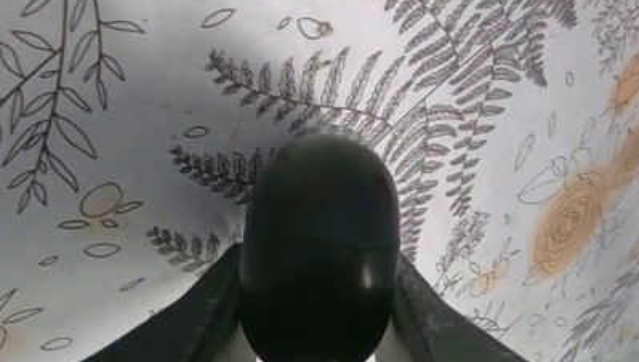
> Which one's further back, pixel (535, 82) or pixel (29, 289)?
pixel (535, 82)
> What's the distance to pixel (58, 329) from the camera position?
0.136 meters
> Which one is farther, camera-wise: pixel (420, 329) or pixel (570, 245)?
pixel (570, 245)
> Looking at this photo, what's the depth of pixel (335, 217)?
0.097 meters
> If you stretched a string from pixel (58, 329) straight to pixel (570, 245), how long would it be?
0.195 meters
> Estimate the distance from the camera to pixel (329, 175).
0.101 meters
